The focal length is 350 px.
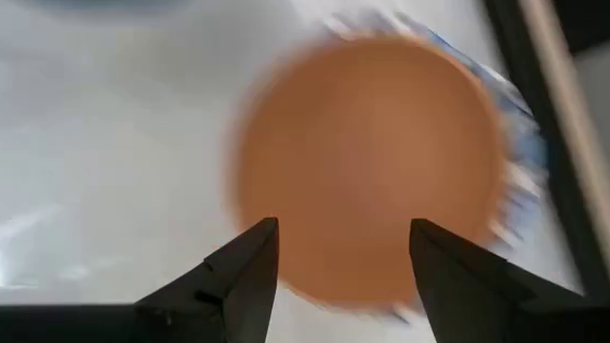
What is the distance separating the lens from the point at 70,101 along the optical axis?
274 mm

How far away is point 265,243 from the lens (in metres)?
0.086

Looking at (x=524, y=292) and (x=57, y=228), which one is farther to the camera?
(x=57, y=228)

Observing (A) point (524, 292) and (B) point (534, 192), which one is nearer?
(A) point (524, 292)

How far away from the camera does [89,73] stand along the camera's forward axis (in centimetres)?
27.3

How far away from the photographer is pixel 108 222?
0.270 metres

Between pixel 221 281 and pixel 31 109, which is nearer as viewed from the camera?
pixel 221 281

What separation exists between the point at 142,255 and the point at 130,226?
2.4 cm

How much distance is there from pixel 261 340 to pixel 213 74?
0.727 feet

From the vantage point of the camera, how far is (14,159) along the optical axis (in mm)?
276

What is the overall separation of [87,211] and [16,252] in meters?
0.067

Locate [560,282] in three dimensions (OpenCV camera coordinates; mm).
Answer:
(186, 81, 249)

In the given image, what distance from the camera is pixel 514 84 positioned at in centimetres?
24.8

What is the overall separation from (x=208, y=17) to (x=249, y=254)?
9.44 inches

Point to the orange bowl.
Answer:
(366,160)

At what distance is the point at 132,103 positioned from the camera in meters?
0.270

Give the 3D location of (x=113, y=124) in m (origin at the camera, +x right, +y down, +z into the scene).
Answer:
(-0.148, -0.036, 0.271)

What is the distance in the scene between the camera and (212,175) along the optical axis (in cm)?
26.4
